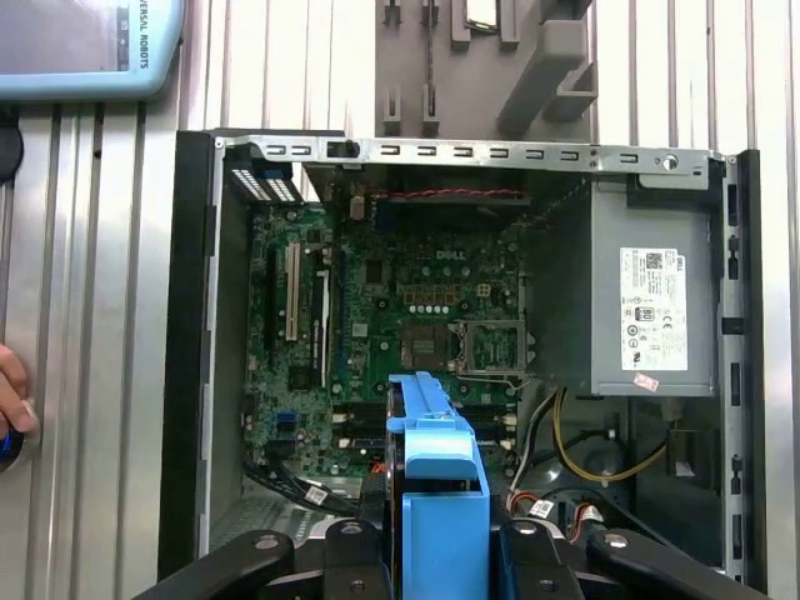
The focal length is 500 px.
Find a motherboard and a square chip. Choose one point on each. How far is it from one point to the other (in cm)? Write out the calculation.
Motherboard: at (363, 299), depth ≈ 44.9 cm
Square chip: at (426, 346), depth ≈ 44.6 cm
Offset in the image plane ≈ 7.1 cm
Depth offset = 44.9 − 44.6 = 0.3 cm
Straight-line distance = √(offset in the image plane² + depth offset²) = √(7.1² + 0.3²) = 7.1 cm
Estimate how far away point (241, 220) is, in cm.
42.8
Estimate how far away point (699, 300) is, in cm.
31.3
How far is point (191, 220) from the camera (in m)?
0.292
